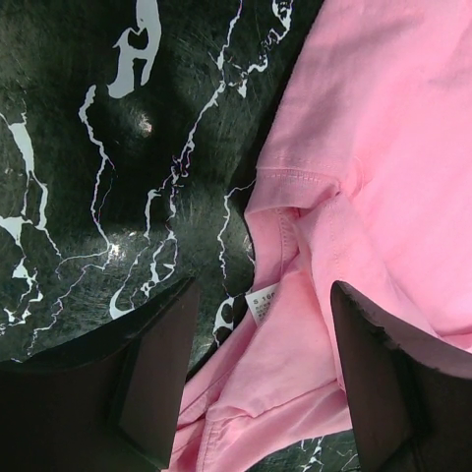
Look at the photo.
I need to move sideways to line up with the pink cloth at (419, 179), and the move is 0.09 m right.
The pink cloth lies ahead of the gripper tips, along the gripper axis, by 0.09 m.
